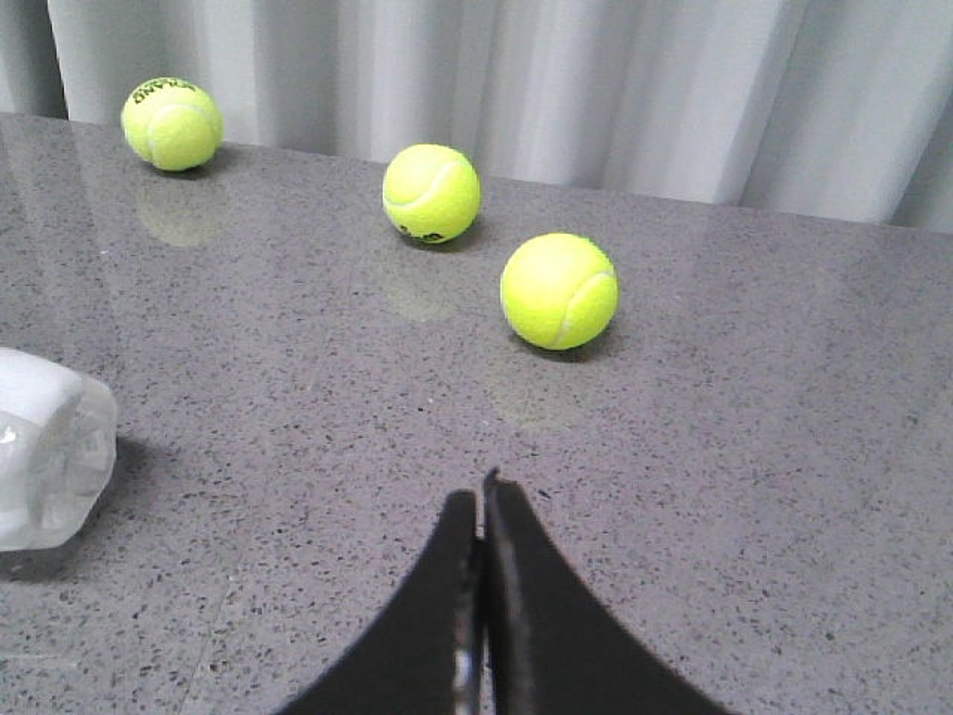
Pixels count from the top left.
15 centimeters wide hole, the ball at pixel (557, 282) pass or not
yes
